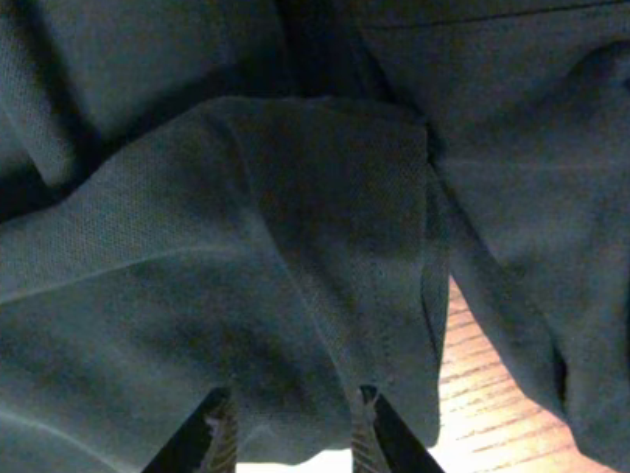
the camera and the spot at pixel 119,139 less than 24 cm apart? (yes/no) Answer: yes
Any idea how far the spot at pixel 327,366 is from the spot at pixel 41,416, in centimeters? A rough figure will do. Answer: 9
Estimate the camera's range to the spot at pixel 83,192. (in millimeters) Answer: 129
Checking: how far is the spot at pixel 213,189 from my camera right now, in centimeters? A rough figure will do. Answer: 13
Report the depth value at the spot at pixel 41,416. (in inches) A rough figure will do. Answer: 6
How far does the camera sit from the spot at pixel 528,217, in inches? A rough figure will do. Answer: 5
